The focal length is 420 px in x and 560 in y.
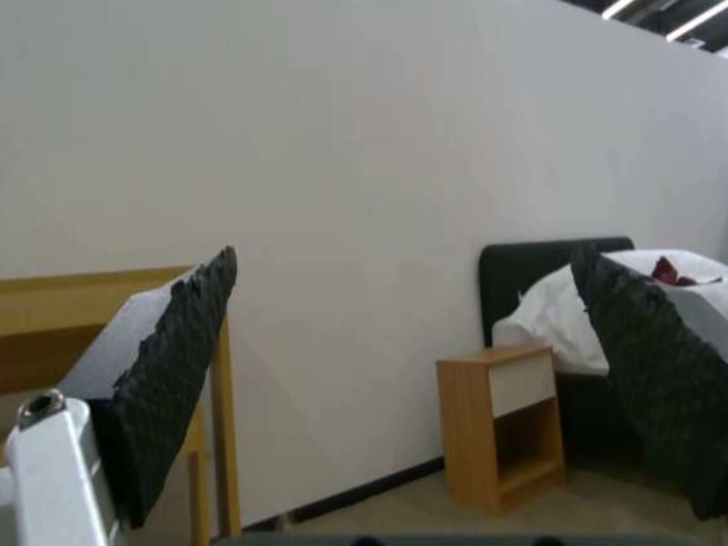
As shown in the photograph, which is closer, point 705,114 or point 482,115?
point 482,115

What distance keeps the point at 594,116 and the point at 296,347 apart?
232.3cm

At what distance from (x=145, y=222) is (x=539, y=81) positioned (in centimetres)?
226.8

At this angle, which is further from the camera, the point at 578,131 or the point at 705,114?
the point at 705,114

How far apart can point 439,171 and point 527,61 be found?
899 mm

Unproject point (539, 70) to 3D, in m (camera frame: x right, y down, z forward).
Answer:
(1.094, -0.945, 2.545)

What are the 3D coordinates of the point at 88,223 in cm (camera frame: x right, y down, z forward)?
(-96.3, -13.0, 146.5)

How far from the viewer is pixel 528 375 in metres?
1.635

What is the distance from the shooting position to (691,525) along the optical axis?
4.217 feet

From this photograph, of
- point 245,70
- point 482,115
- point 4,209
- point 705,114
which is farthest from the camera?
point 705,114

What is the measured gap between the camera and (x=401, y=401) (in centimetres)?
196.4

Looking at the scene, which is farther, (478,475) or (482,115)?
(482,115)

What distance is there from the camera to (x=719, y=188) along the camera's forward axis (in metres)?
3.418

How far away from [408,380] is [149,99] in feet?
4.620

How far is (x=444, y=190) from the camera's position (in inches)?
85.06

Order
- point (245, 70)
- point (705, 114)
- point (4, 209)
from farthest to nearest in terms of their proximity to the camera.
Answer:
point (705, 114) → point (245, 70) → point (4, 209)

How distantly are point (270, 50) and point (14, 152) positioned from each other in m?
0.953

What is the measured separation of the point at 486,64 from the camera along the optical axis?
2348mm

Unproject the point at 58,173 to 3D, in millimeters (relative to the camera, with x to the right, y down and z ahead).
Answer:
(-1050, -256, 1437)

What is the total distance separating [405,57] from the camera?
82.95 inches

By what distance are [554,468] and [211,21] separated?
195.6cm

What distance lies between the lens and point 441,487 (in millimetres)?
1840

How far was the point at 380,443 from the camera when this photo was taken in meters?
1.896
